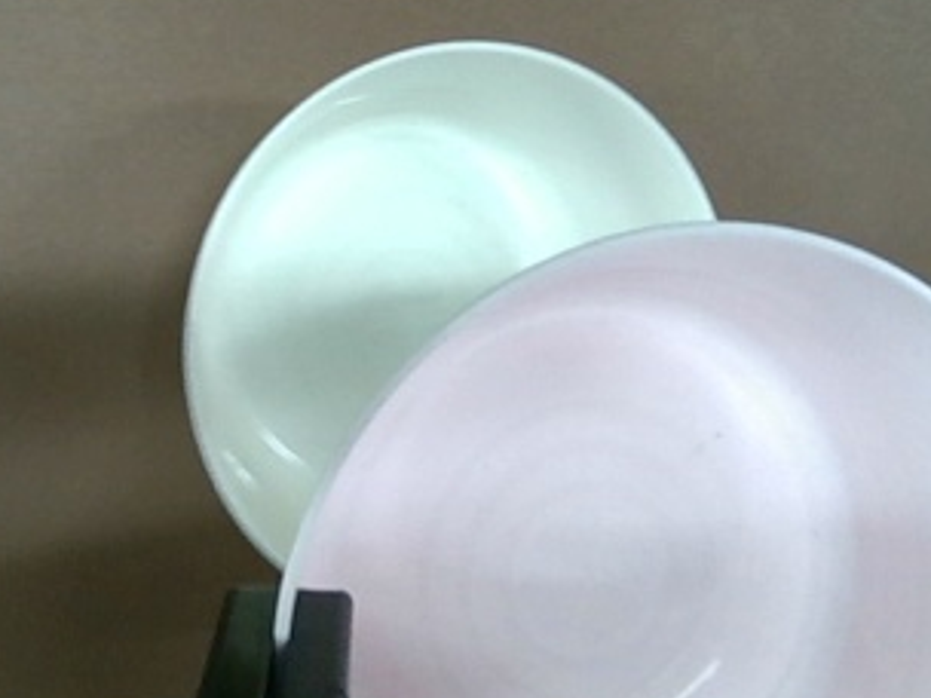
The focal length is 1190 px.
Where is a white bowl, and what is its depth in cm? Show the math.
Location: (396, 277)
Edges: (191, 415), (605, 80)
Size in pixels = sqrt((605 - 191)**2 + (415 - 80)**2) = 533 px
True size ~ 11.7 cm
Depth = focal length * true size / size in pixels = 1190 * 11.7 / 533 = 26.1 cm
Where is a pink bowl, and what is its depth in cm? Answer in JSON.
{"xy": [705, 552], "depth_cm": 19.6}
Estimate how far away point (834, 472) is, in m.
0.19
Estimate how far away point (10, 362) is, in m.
0.26
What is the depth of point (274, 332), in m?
0.27
